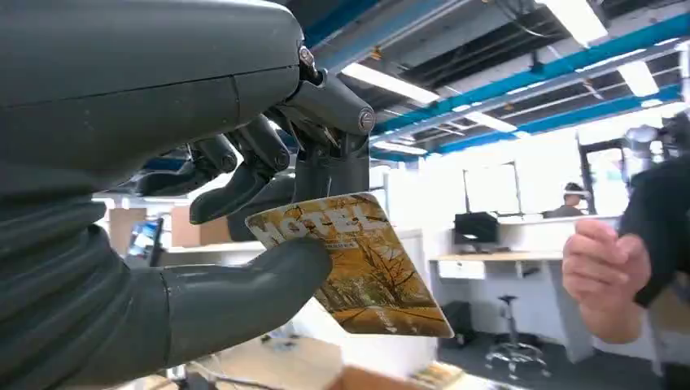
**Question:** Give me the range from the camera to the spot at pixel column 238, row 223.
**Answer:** approx. 0.73 m

